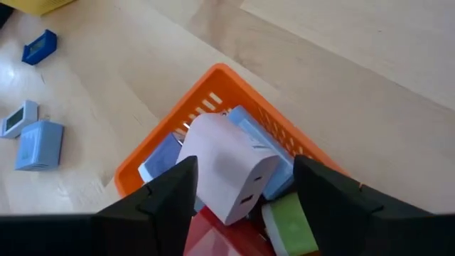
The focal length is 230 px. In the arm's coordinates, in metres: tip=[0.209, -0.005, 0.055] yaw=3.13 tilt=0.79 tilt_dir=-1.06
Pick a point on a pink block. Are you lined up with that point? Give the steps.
Pink block: pixel (227, 171)
Going straight down, the gripper lands at: (248, 165)
Offset right in the picture ≈ -0.011 m
Offset up in the picture ≈ -0.002 m
Picture right, in the arm's axes = (cos(yaw), sin(yaw)) = (cos(3.13), sin(3.13)) = (-1.000, 0.012)
Picture up, in the arm's axes = (-sin(yaw), cos(yaw)) = (-0.012, -1.000)
Move = offset right × picture right + offset up × picture up = -0.011 × (-1.000, 0.012) + (-0.002) × (-0.012, -1.000) = (0.011, 0.002) m
Target = tip + move = (0.209, -0.005) + (0.011, 0.002) = (0.220, -0.003) m
Distance to move = √(0.011² + 0.002²) = 0.011 m
Lined up (within 0.02 m)? 0.011 < 0.02, so yes
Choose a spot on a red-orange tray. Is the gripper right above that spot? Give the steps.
Red-orange tray: pixel (212, 78)
Going straight down, the gripper lands at: (248, 165)
Offset right in the picture ≈ -0.030 m
Offset up in the picture ≈ 0.061 m
Picture right, in the arm's axes = (cos(yaw), sin(yaw)) = (cos(3.13), sin(3.13)) = (-1.000, 0.012)
Picture up, in the arm's axes = (-sin(yaw), cos(yaw)) = (-0.012, -1.000)
Move = offset right × picture right + offset up × picture up = -0.030 × (-1.000, 0.012) + 0.061 × (-0.012, -1.000) = (0.029, -0.061) m
Target = tip + move = (0.209, -0.005) + (0.029, -0.061) = (0.238, -0.066) m
Distance to move = √(0.029² + (-0.061)²) = 0.068 m
Lined up (within 0.02 m)? 0.068 ≥ 0.02, so no
